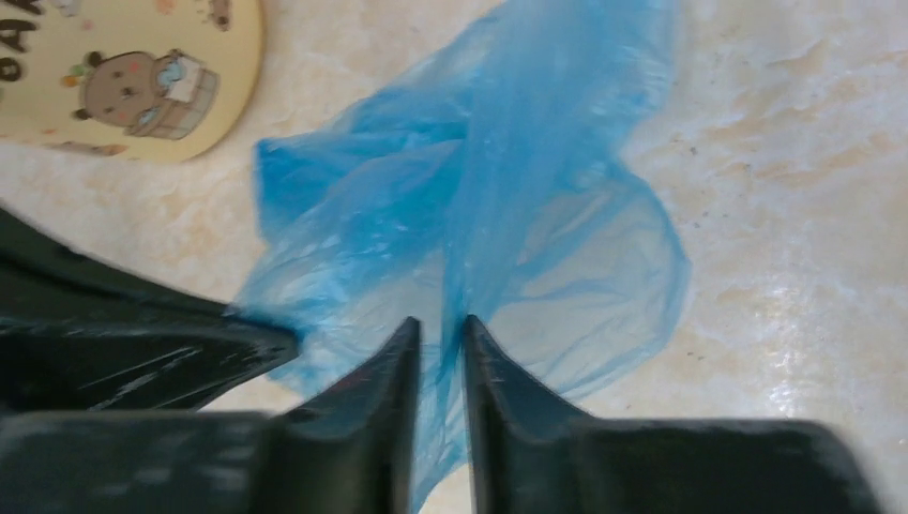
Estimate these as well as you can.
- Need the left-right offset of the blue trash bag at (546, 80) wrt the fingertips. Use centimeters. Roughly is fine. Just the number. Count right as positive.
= 6
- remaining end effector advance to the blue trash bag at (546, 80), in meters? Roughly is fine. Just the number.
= 0.17
